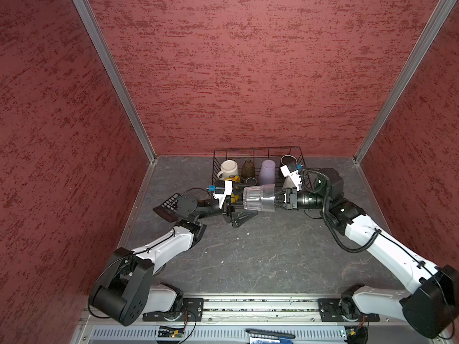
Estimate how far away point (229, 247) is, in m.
0.904
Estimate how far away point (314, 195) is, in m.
0.638
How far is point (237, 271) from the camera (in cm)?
84.1
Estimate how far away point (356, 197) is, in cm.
107.5
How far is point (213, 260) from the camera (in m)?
0.864
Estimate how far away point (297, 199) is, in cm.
61.3
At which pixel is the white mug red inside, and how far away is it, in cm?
(228, 168), 104.6 cm
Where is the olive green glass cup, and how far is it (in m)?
(248, 169), 1.054 m
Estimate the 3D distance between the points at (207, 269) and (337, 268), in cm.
51.6
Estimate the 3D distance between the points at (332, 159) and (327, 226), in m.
0.775
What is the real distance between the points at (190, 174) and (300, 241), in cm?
64.9
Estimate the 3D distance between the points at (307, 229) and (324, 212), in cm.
40.8
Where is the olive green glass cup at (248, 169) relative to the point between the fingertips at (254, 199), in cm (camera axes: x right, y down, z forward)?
-1.7, -10.9, 38.0
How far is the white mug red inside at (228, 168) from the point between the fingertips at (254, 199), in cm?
40.4
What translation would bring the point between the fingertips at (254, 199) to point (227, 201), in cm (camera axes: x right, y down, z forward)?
-8.4, 0.5, -1.0
